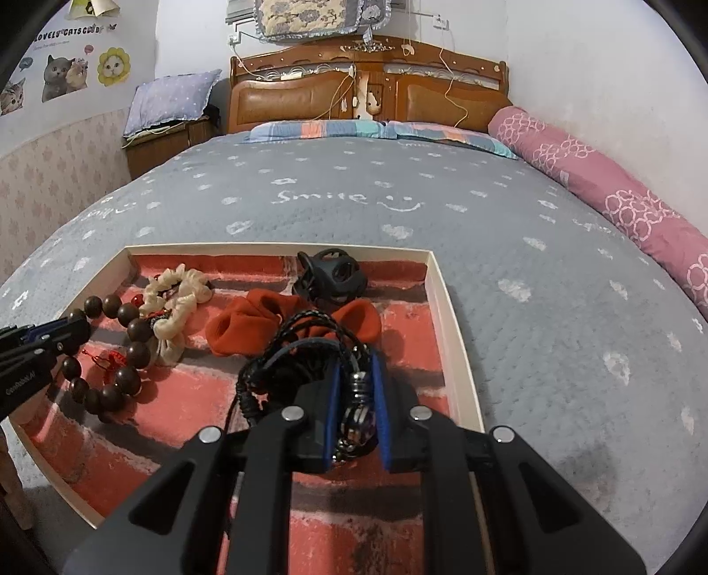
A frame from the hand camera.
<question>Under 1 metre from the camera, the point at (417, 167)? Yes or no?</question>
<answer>yes</answer>
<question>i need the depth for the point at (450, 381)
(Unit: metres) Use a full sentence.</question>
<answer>The estimated depth of the point at (450, 381) from the camera is 0.149 metres.</answer>
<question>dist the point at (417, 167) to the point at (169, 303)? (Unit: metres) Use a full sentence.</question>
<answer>The point at (417, 167) and the point at (169, 303) sit about 0.658 metres from each other.</answer>
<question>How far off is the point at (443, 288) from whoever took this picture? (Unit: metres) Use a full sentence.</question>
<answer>Measured from the camera, the point at (443, 288) is 0.184 metres away.</answer>
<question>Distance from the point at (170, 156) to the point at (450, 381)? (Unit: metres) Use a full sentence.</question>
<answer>The point at (450, 381) and the point at (170, 156) sit about 1.806 metres from each other.</answer>
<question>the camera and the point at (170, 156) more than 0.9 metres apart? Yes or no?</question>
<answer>yes</answer>
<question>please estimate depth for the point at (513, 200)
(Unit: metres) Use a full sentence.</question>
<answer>The point at (513, 200) appears at a camera distance of 0.489 metres.</answer>
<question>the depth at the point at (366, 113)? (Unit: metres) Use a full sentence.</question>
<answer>The point at (366, 113) lies at roughly 1.337 metres from the camera.</answer>
